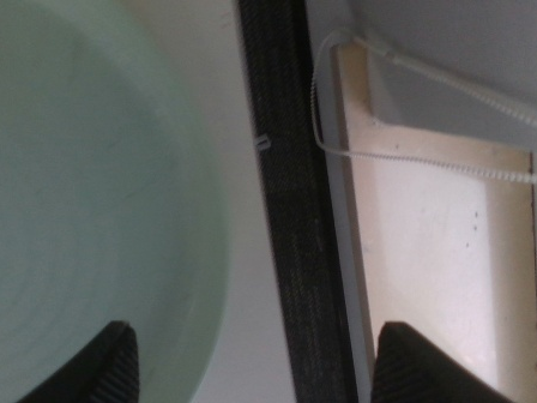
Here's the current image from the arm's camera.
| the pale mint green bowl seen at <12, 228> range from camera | 17.5 cm |
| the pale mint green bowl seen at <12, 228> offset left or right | left: 7.6 cm |
